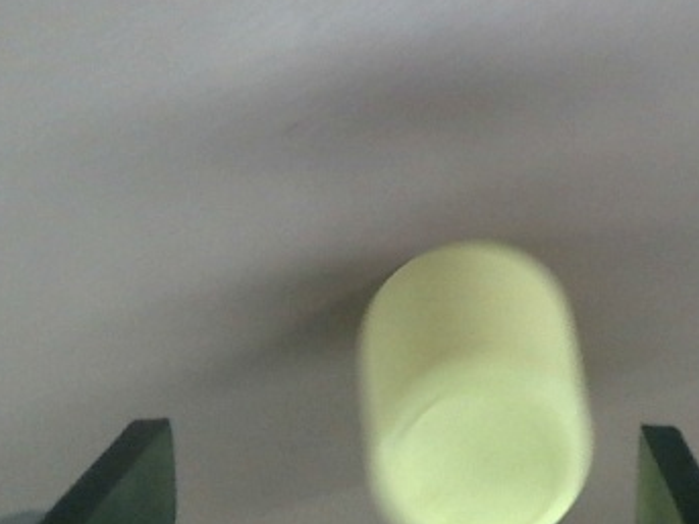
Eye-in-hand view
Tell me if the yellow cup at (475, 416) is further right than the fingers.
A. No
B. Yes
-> B.
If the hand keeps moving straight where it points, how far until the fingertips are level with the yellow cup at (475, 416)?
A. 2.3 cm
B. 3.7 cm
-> B.
